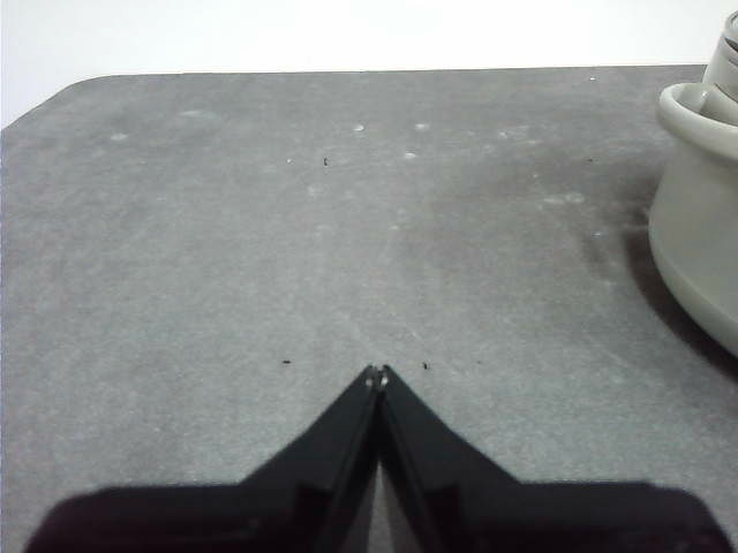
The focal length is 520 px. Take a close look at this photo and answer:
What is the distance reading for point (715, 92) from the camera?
243 mm

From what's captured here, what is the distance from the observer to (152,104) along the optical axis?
1.974 ft

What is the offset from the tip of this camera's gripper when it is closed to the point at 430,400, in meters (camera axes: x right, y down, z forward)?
(0.026, 0.033, 0.120)

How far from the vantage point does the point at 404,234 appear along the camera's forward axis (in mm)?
371

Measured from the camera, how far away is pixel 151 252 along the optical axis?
35.6cm

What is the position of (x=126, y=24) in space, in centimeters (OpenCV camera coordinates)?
(-31.7, -31.9, 66.4)

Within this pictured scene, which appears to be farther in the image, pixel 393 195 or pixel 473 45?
pixel 473 45

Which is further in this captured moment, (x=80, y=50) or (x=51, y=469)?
(x=80, y=50)

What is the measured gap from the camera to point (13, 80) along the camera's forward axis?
0.701 metres

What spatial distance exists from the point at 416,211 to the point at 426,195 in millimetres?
27

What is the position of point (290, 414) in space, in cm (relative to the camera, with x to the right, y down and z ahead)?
(-4.1, 6.5, 24.7)

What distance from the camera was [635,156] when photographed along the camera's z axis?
46.8cm

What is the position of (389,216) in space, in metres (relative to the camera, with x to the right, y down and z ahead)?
(0.009, -0.046, 0.392)

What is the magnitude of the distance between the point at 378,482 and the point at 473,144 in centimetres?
36.3

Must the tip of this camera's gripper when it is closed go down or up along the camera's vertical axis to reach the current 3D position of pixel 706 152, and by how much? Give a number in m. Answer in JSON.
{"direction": "up", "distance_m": 0.078}

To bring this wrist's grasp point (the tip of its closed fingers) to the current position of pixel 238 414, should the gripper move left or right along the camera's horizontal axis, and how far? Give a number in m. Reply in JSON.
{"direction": "left", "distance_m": 0.066}

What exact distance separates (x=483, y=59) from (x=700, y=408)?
567 mm

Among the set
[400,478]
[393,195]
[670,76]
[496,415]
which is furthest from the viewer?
[670,76]

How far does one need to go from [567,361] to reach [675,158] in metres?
0.125

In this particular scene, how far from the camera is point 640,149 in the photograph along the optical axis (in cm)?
48.2

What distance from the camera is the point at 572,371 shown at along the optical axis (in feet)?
0.874

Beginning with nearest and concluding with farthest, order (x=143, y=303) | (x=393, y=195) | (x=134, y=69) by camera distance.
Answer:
(x=143, y=303)
(x=393, y=195)
(x=134, y=69)

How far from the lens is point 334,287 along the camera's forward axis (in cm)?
32.4

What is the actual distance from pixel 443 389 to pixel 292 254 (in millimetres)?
150

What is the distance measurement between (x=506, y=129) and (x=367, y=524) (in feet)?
1.556

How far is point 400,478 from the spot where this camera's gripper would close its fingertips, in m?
0.042
